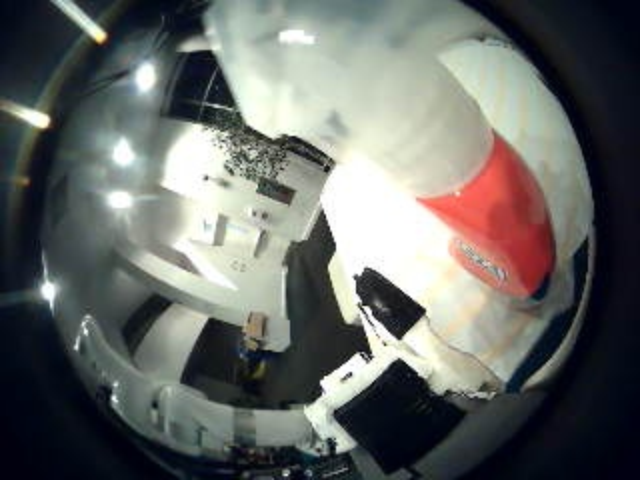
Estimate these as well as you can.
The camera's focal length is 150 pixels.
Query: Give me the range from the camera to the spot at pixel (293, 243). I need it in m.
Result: About 4.09 metres
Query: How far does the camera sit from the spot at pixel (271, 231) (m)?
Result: About 3.55 metres
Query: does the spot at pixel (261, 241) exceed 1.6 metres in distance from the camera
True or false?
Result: True
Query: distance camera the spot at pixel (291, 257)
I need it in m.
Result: About 4.28 metres
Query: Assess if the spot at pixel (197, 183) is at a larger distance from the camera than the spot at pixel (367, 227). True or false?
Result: True
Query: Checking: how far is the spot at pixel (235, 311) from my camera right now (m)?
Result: About 2.58 metres
